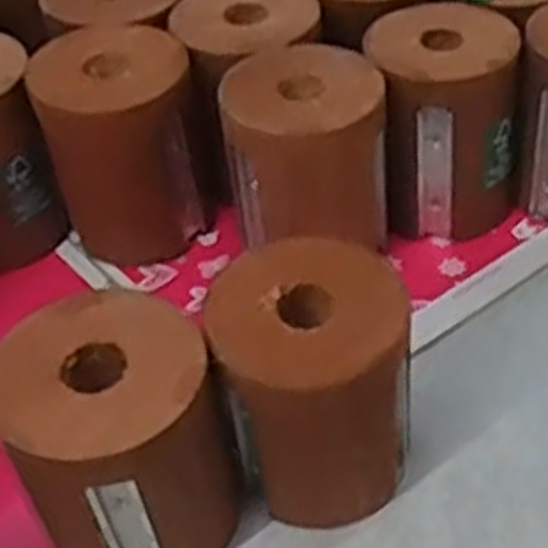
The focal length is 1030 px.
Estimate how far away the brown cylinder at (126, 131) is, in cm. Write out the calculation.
Edges: (119, 26), (119, 268)
Actual size ≈ 12.8 cm
Apparent size = 268 - 26 = 242 px
Distance from the camera = focal length * actual size / apparent size = 1030 * 12.8 / 242 = 54.5 cm
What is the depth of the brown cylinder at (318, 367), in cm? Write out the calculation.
Edges: (305, 239), (305, 528)
Actual size ≈ 11.8 cm
Apparent size = 528 - 239 = 289 px
Distance from the camera = focal length * actual size / apparent size = 1030 * 11.8 / 289 = 42.1 cm
